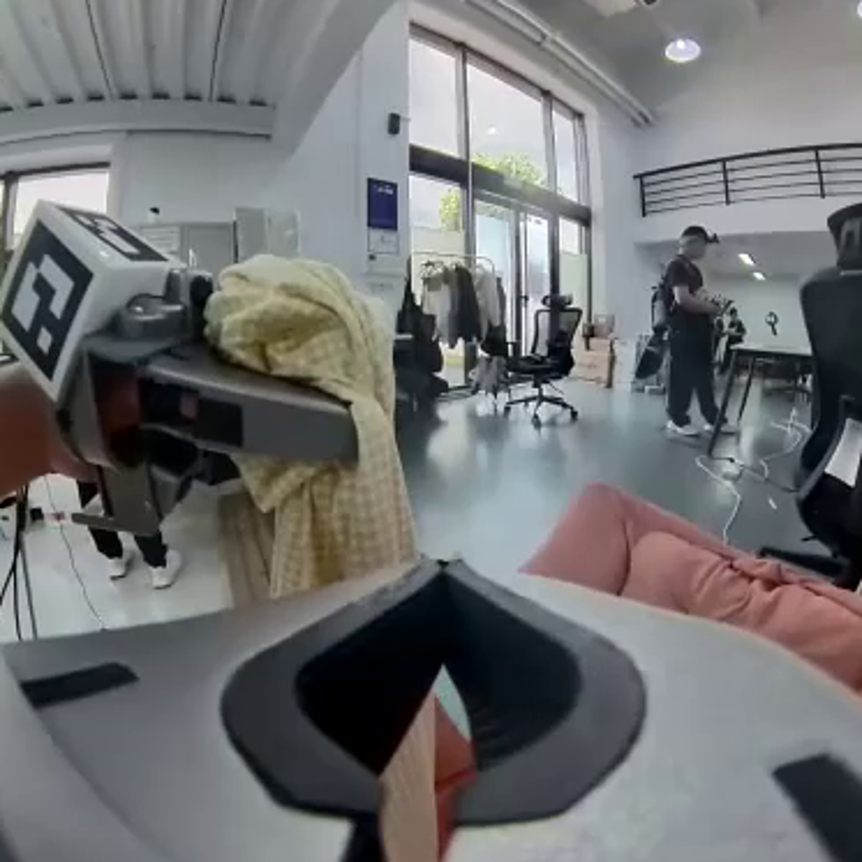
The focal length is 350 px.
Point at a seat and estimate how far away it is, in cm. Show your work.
Pixel: (555, 327)
Edge pixels: (509, 359), (571, 362)
Apparent span = √((571 - 509)² + (362 - 359)²) = 62 px
Physical span ≈ 59.0 cm
Depth = focal length × physical span / apparent span = 350 × 59.0 / 62 = 333.1 cm
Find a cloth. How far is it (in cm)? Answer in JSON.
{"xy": [359, 498], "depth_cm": 14.8}
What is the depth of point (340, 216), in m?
2.746
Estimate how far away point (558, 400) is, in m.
3.324
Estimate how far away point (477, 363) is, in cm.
385.2
